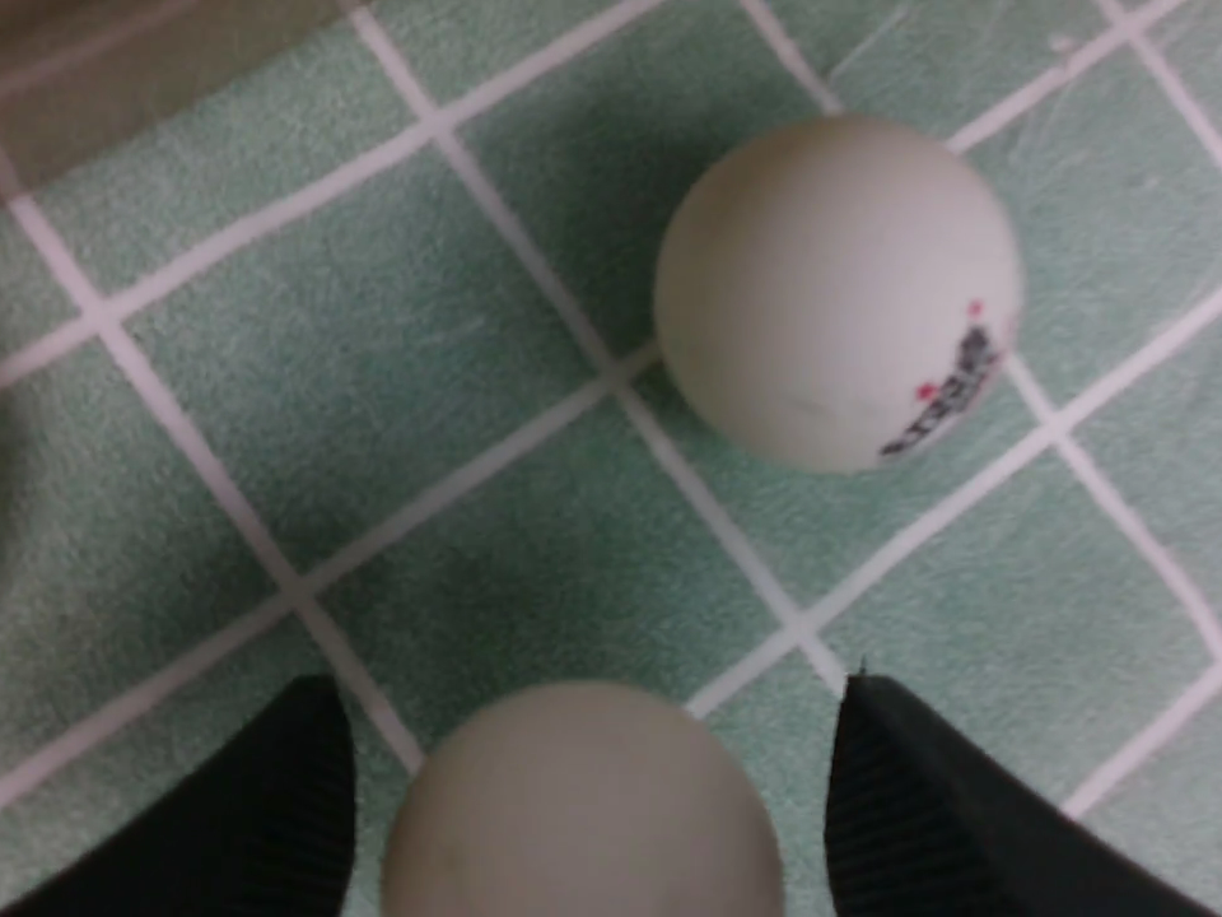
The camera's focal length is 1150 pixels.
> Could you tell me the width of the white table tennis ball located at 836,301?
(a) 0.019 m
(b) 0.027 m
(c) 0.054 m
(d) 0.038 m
(d) 0.038 m
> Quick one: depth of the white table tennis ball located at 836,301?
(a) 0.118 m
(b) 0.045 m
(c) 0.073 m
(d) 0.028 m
(a) 0.118 m
